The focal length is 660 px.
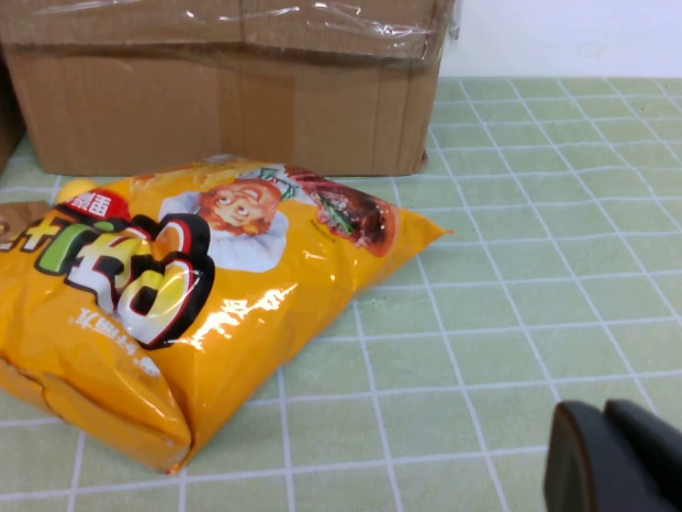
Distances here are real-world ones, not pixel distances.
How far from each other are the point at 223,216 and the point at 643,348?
25.3cm

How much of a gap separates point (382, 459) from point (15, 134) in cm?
37.7

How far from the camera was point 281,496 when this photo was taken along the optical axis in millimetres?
305

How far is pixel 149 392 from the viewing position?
0.274 metres

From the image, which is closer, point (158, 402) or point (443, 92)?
point (158, 402)

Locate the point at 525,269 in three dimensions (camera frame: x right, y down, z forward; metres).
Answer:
(0.121, 0.009, 0.440)

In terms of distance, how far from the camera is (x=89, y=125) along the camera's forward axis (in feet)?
1.512

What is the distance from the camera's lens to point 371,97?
1.527 feet

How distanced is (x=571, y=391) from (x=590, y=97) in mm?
375

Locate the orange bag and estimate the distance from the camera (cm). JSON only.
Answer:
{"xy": [172, 301], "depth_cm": 30.0}

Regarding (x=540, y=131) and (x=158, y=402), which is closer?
(x=158, y=402)

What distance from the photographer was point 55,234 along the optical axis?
1.014 ft

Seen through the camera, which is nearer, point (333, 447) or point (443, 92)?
point (333, 447)

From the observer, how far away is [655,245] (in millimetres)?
469

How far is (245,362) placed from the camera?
1.011 feet

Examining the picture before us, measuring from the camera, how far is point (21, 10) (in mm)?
401

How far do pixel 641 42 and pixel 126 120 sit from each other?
1.632ft

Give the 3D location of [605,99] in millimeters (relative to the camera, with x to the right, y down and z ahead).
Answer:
(251, -148, 643)
